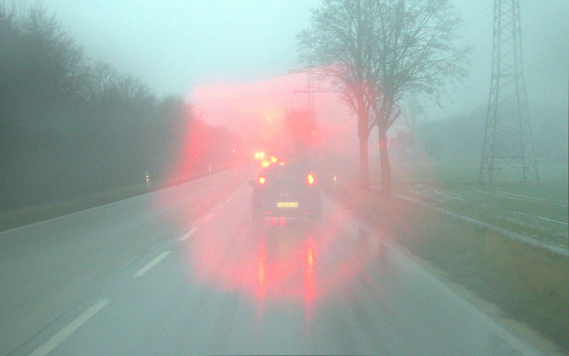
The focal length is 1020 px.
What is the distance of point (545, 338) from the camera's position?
361 inches

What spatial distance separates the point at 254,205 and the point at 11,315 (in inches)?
524

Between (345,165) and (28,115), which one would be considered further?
(345,165)

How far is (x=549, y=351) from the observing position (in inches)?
341

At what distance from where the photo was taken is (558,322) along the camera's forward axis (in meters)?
9.51

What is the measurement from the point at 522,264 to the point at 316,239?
951 centimetres

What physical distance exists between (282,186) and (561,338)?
14216mm

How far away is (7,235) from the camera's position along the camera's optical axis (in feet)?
67.5

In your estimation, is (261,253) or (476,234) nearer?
(476,234)

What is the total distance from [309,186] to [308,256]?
158cm

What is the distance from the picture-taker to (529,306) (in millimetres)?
10394

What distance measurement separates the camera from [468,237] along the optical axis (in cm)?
1719

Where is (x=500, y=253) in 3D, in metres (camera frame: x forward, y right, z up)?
(15.07, 3.23, -1.16)

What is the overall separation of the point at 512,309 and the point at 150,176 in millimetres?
41509

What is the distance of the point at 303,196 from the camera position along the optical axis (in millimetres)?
22972

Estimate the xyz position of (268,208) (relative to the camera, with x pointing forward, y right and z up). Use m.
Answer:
(23.11, -0.32, -0.78)

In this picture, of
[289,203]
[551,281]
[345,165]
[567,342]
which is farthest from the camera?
[345,165]

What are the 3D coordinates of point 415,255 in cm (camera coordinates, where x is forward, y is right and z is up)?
(1707, 223, -135)

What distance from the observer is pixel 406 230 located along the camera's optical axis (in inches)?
875

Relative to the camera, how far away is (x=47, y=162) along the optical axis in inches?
1769

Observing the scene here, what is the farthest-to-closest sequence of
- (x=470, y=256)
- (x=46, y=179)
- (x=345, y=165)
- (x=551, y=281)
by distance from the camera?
(x=345, y=165) → (x=46, y=179) → (x=470, y=256) → (x=551, y=281)

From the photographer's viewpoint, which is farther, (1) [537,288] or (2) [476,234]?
(2) [476,234]

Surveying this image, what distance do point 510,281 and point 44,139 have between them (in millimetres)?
37048
